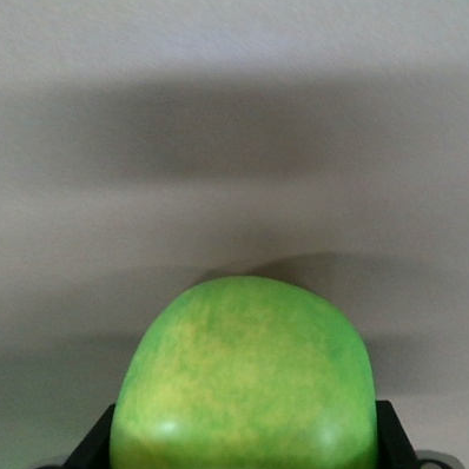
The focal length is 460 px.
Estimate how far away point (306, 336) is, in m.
0.119
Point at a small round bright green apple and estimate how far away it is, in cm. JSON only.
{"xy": [245, 429], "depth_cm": 10.4}
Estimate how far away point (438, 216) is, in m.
0.151
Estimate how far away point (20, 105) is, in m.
0.137
